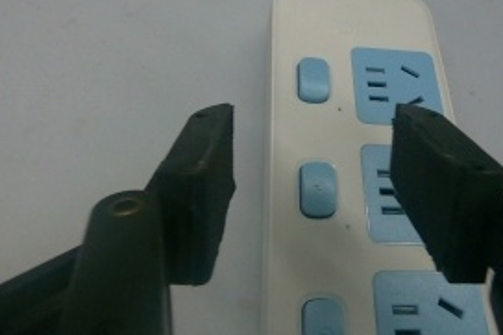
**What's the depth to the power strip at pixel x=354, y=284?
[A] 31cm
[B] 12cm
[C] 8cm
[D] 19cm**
[B]

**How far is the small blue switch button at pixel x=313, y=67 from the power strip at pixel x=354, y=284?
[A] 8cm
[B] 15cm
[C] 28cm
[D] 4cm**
[A]

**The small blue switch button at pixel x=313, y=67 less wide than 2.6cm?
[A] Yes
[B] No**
[A]

